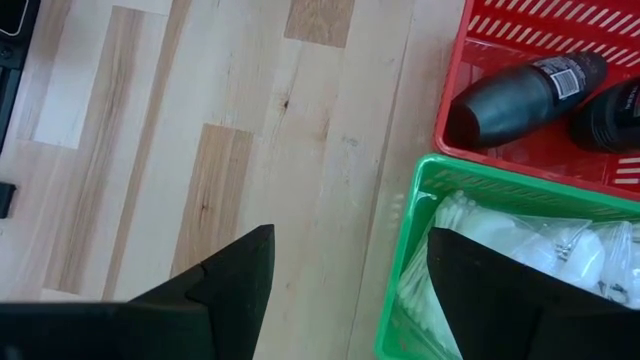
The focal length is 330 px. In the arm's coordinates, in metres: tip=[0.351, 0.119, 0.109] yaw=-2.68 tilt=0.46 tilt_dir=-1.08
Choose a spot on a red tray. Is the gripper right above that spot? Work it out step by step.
Red tray: at (514, 31)
Going straight down, the gripper lands at: (337, 224)
Error right in the picture ≈ 0.120 m
Error up in the picture ≈ 0.130 m
Picture right, in the arm's axes = (cos(yaw), sin(yaw)) = (cos(-2.68), sin(-2.68)) = (-0.895, -0.445)
Picture up, in the arm's axes = (-sin(yaw), cos(yaw)) = (0.445, -0.895)
Move = error right × picture right + error up × picture up = 0.120 × (-0.895, -0.445) + 0.130 × (0.445, -0.895) = (-0.050, -0.170) m
Goal = tip + move = (0.351, 0.119) + (-0.050, -0.170) = (0.301, -0.051) m
Length of the move = √((-0.050)² + (-0.170)²) = 0.177 m
Lined up (within 0.02 m)? 0.177 ≥ 0.02, so no
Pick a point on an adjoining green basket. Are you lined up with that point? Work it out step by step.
Adjoining green basket: at (512, 193)
Going straight down, the gripper lands at: (337, 224)
Error right in the picture ≈ 0.100 m
Error up in the picture ≈ 0.019 m
Picture right, in the arm's axes = (cos(yaw), sin(yaw)) = (cos(-2.68), sin(-2.68)) = (-0.895, -0.445)
Picture up, in the arm's axes = (-sin(yaw), cos(yaw)) = (0.445, -0.895)
Move = error right × picture right + error up × picture up = 0.100 × (-0.895, -0.445) + 0.019 × (0.445, -0.895) = (-0.081, -0.062) m
Goal = tip + move = (0.351, 0.119) + (-0.081, -0.062) = (0.270, 0.057) m
Length of the move = √((-0.081)² + (-0.062)²) = 0.102 m
Lined up (within 0.02 m)? 0.102 ≥ 0.02, so no
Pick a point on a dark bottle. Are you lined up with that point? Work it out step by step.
Dark bottle: at (518, 99)
Going straight down, the gripper lands at: (337, 224)
Error right in the picture ≈ 0.105 m
Error up in the picture ≈ 0.074 m
Picture right, in the arm's axes = (cos(yaw), sin(yaw)) = (cos(-2.68), sin(-2.68)) = (-0.895, -0.445)
Picture up, in the arm's axes = (-sin(yaw), cos(yaw)) = (0.445, -0.895)
Move = error right × picture right + error up × picture up = 0.105 × (-0.895, -0.445) + 0.074 × (0.445, -0.895) = (-0.061, -0.113) m
Goal = tip + move = (0.351, 0.119) + (-0.061, -0.113) = (0.290, 0.006) m
Length of the move = √((-0.061)² + (-0.113)²) = 0.128 m
Lined up (within 0.02 m)? 0.128 ≥ 0.02, so no
